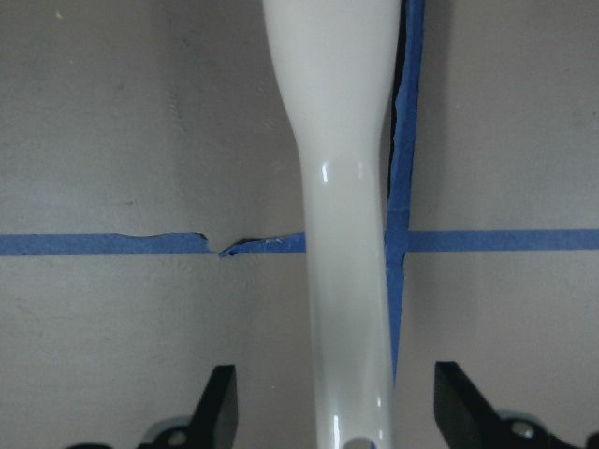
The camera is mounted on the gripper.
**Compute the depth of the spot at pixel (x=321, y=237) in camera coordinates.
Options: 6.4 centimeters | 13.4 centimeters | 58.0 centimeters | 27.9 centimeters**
13.4 centimeters

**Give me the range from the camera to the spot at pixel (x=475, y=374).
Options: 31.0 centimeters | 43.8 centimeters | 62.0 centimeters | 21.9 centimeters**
21.9 centimeters

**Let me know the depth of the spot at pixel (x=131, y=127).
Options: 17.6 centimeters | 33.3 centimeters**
17.6 centimeters

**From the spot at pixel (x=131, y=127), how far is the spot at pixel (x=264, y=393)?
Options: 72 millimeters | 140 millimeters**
140 millimeters

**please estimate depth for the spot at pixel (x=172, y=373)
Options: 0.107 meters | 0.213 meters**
0.213 meters

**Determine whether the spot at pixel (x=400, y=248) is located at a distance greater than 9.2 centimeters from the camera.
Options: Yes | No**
Yes

